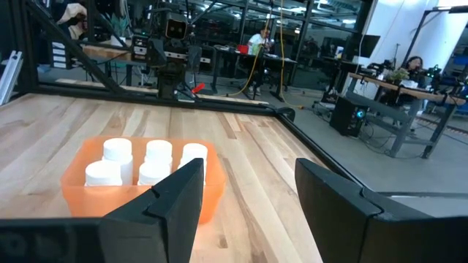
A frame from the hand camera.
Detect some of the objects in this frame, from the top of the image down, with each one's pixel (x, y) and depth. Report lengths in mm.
- green potted plant: [120, 25], 1748 mm
- black computer monitor: [364, 47], 3521 mm
- wooden workbench: [90, 50], 1470 mm
- black desk: [270, 62], 4004 mm
- black desk: [275, 64], 4120 mm
- green potted plant: [395, 77], 3064 mm
- wooden workbench: [420, 95], 2666 mm
- black computer tower: [347, 118], 3295 mm
- white bottle: [118, 150], 281 mm
- white bottle: [159, 151], 290 mm
- white bottle: [99, 173], 263 mm
- white bottle: [150, 174], 279 mm
- orange plastic bin: [82, 201], 248 mm
- wooden workbench: [259, 218], 347 mm

